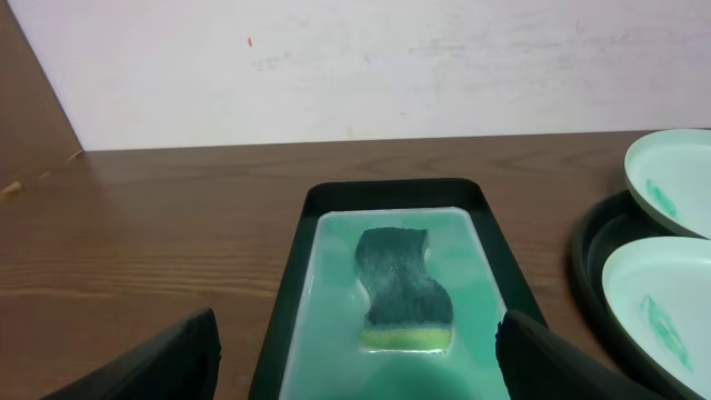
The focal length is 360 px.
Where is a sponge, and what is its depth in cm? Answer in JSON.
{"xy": [411, 315], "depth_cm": 29.3}
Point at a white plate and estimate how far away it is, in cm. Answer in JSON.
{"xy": [658, 268], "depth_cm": 30.9}
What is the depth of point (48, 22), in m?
0.523
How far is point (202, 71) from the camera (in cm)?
55.1
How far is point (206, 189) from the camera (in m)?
0.502
